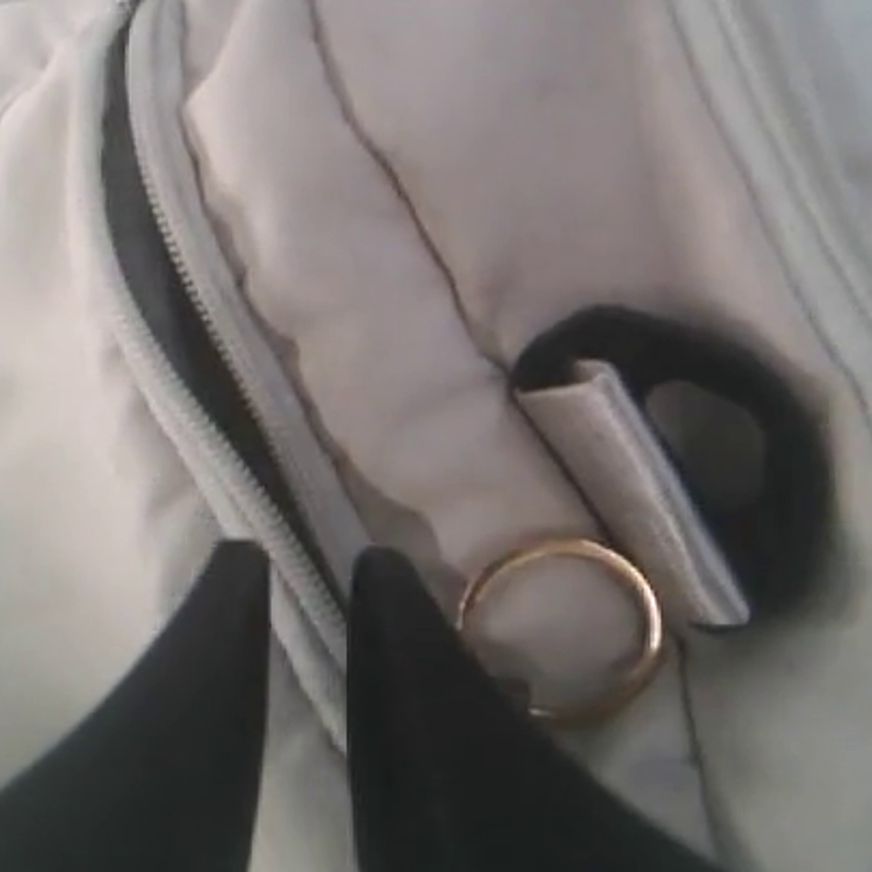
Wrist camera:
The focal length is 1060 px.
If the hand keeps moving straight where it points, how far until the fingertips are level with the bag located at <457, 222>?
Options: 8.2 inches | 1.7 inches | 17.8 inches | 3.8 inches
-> 1.7 inches
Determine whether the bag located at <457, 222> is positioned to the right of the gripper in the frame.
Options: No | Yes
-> Yes
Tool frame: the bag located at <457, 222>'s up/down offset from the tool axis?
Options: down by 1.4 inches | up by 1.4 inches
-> up by 1.4 inches
